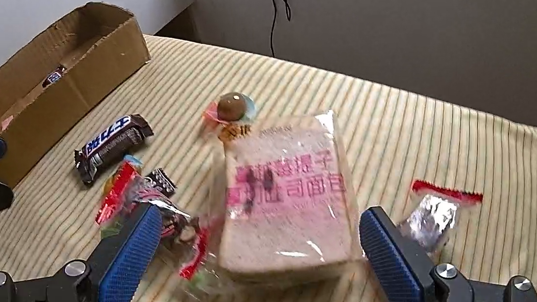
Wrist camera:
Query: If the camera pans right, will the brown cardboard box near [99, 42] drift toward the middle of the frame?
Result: no
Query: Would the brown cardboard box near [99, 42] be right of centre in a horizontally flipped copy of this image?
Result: yes
